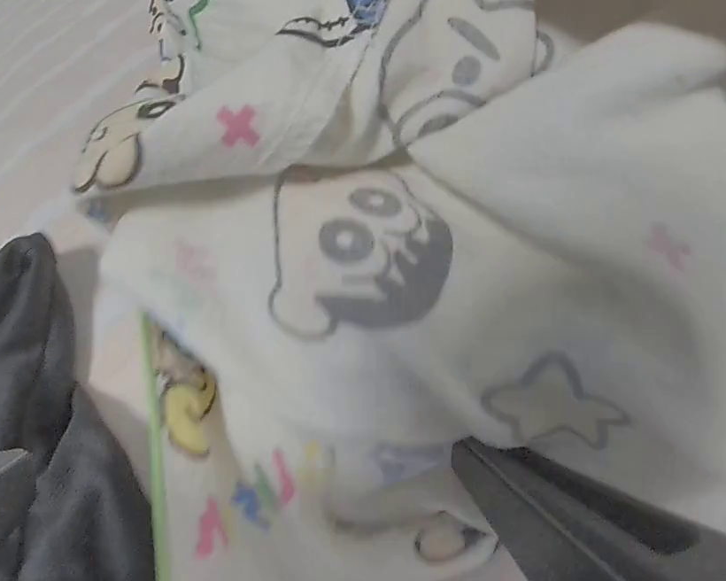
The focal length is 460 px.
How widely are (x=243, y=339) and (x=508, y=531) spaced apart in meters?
0.058

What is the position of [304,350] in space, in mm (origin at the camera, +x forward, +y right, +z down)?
(71, -9, 9)

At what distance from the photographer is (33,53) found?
29.0 centimetres

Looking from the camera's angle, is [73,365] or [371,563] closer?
[371,563]

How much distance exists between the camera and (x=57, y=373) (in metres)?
0.129

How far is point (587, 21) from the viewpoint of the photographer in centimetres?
7.0

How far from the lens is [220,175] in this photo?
3.12 inches

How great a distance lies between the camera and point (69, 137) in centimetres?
20.8

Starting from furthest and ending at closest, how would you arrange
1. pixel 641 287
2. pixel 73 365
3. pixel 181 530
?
1. pixel 73 365
2. pixel 181 530
3. pixel 641 287

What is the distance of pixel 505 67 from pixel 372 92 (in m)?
0.024

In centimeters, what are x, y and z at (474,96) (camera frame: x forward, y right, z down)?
(7.9, 2.1, -3.3)

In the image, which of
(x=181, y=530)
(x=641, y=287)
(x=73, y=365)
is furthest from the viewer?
(x=73, y=365)

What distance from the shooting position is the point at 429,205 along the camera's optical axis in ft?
0.265

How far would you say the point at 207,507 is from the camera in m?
0.088

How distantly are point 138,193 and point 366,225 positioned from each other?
46 millimetres

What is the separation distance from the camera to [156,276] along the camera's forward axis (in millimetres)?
77

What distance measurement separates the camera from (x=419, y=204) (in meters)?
0.080

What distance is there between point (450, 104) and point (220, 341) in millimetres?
59

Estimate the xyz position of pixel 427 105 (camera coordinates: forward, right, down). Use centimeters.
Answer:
(8.2, 1.3, -3.3)

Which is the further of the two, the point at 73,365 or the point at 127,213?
the point at 73,365

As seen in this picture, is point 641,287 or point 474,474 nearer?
point 641,287
